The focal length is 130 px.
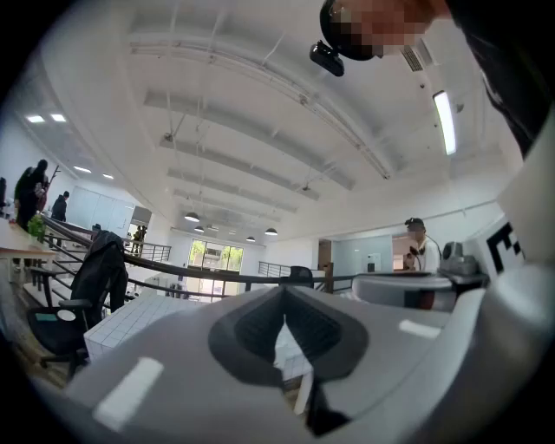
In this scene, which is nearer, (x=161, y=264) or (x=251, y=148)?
(x=161, y=264)

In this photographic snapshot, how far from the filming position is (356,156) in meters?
2.69

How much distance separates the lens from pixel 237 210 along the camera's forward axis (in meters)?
5.76

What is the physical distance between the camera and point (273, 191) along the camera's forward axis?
4700mm

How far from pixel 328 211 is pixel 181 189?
590.5cm

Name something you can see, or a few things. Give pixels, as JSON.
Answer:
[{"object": "table", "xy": [130, 319]}]

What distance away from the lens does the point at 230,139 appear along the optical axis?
8.872 feet

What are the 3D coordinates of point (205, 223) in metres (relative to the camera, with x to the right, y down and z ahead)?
(-3.834, 0.048, 6.179)

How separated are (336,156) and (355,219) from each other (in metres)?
1.94

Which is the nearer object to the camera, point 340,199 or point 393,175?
point 393,175

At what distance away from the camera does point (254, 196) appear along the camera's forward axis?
5.02 metres

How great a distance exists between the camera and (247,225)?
678.6cm

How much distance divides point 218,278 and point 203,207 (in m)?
5.55

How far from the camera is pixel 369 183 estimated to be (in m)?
3.50

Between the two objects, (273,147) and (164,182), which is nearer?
(273,147)

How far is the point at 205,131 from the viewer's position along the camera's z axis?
241.8cm

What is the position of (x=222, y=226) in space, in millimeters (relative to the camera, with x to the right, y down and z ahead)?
(-3022, 230, 6450)

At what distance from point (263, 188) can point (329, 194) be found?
2389mm
